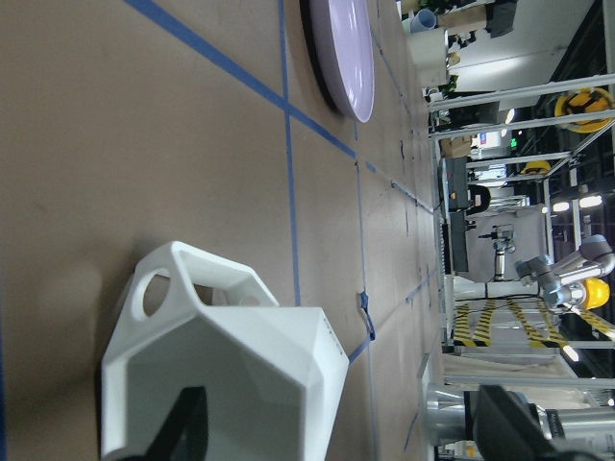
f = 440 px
Operator: Quick one: depth of the surface at [66, 385]?
a) 0.146 meters
b) 0.299 meters
Robot: a
Operator: Quick one: depth of the surface at [169, 246]?
a) 0.275 meters
b) 0.176 meters
Robot: b
Operator: Quick one: depth of the surface at [402, 80]?
a) 0.334 meters
b) 1.140 meters
c) 0.617 meters
Robot: b
Operator: Quick one: depth of the surface at [267, 279]?
a) 0.038 meters
b) 0.299 meters
c) 0.076 meters
d) 0.150 meters
Robot: b
Operator: Quick one: depth of the surface at [284, 285]?
a) 0.327 meters
b) 0.679 meters
c) 0.471 meters
d) 0.227 meters
Robot: a
Operator: Quick one: depth of the surface at [185, 241]?
a) 0.214 meters
b) 0.456 meters
c) 2.067 meters
d) 0.971 meters
Robot: a
Operator: Can you tell how far the surface at [392, 315] is from the camera?
a) 0.768 meters
b) 0.415 meters
c) 0.225 meters
Robot: a
Operator: Tell me the distance between the surface at [267, 279] and the surface at [402, 80].
a) 0.439 meters
b) 0.975 meters
c) 0.295 meters
d) 0.654 meters
Robot: b
